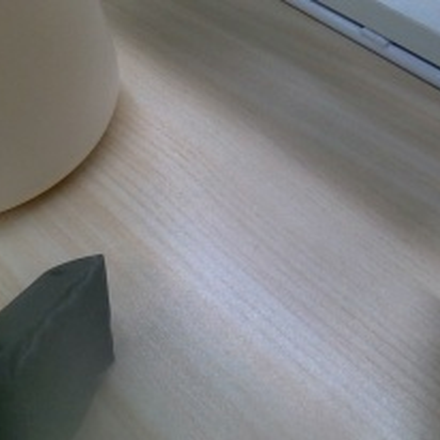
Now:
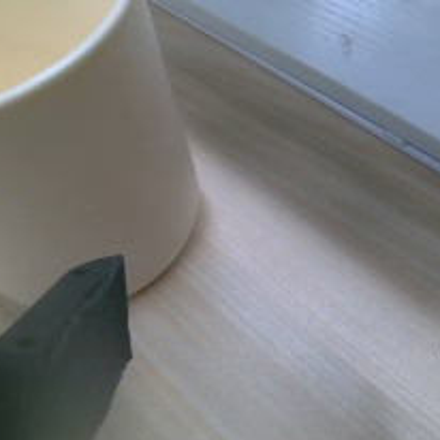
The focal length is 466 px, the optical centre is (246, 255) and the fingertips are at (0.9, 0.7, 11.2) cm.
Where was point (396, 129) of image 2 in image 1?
[377, 24]
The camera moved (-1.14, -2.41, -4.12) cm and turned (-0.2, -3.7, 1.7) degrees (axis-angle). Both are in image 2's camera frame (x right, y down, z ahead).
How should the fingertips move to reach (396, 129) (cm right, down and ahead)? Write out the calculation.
Match in image 1: (377, 24)
Lens distortion: small
With the camera's turn undone = (377, 24) rotated by (0.2, 3.7, -1.7) degrees = (403, 13)
Disparity in y = 13 - 129 = -116 px
Pixels from centre = 13 - 255 = -242 px
Depth = (focal length · move down - pixels from centre · move ahead) / disparity = (466 · (-2.41) - (-242) · (-4.12)) / (-116) = (-1123.06 - 997.04) / (-116) = -2120.1 / (-116) = 18.3 cm
Right of the camera = (x - centre x) · depth / focal length = (396 - 246) · 18.3 / 466 = 5.9 cm
Down from the camera = (y - centre y) · depth / focal length = (129 - 255) · 18.3 / 466 = -4.9 cm
Offset = (right, down, depth) - fingertips = (5.9, -4.9, 18.3) - (0.9, 0.7, 11.2) = (5.0, -5.6, 7.1) cm
Is that point where the fingertips would close? no
